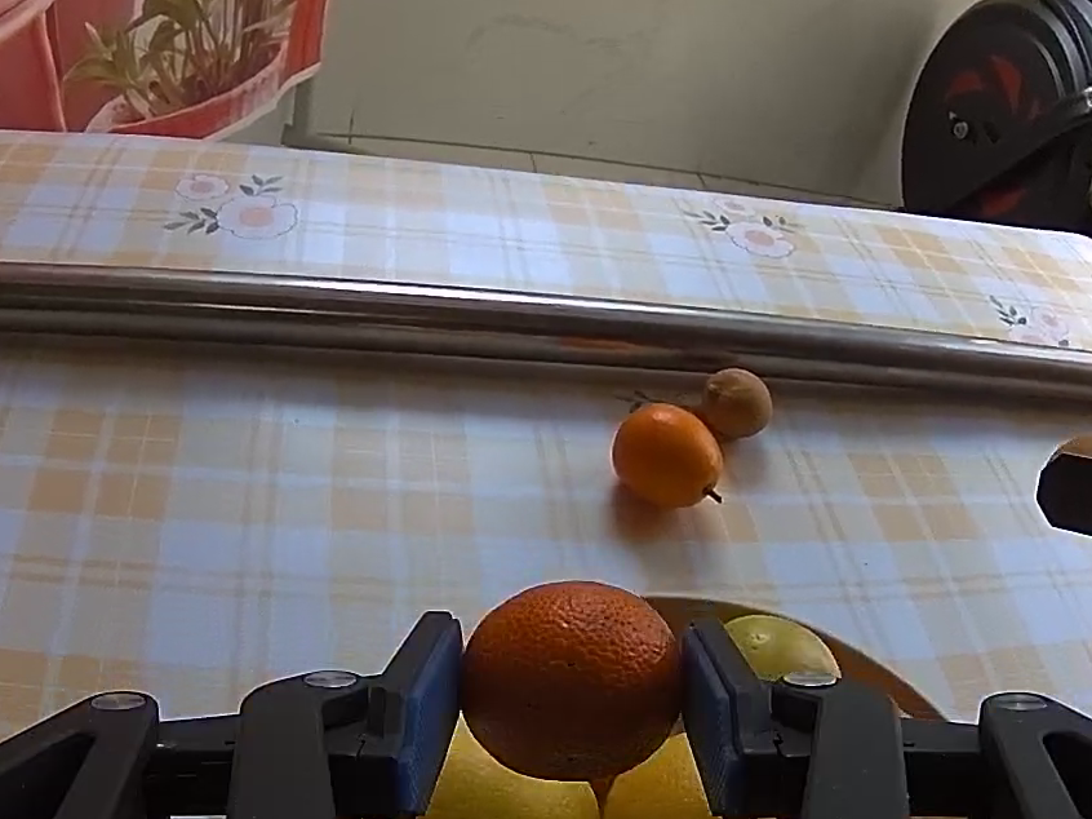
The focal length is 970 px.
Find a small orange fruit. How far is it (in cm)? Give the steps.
Pixel: (665, 452)
Opposite edges: (623, 423), (713, 488)
Size in pixels = √((713 - 623)² + (488 - 423)²) = 111 px
Real size ≈ 3.9 cm
Depth = focal length × real size / size in pixels = 970 × 3.9 / 111 = 34.1 cm
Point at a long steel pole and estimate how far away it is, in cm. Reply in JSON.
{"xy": [307, 313], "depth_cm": 35.7}
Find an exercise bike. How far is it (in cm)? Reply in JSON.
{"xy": [1038, 97], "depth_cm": 116.5}
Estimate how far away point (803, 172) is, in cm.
166.2
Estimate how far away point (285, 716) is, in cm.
9.5
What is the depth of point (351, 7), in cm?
131.1
